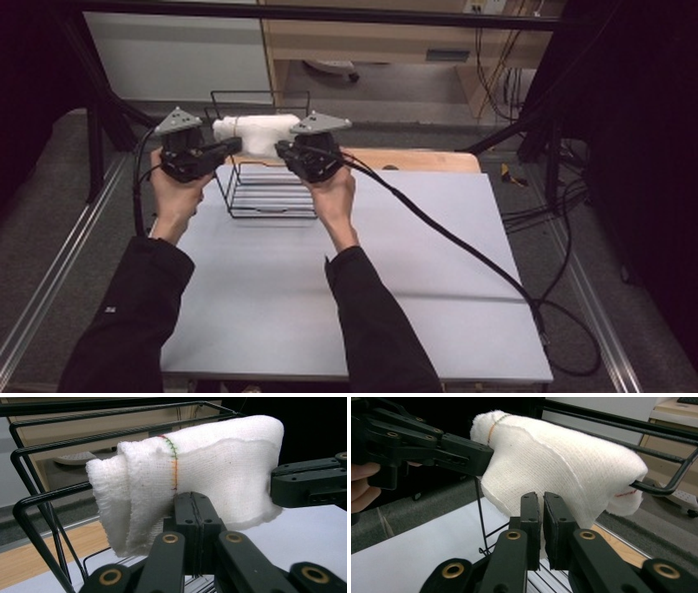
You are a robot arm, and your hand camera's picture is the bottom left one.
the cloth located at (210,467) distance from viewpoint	5 in
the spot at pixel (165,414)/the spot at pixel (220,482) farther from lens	The spot at pixel (165,414)
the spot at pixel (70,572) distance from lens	12 in
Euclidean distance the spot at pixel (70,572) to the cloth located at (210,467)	12 in
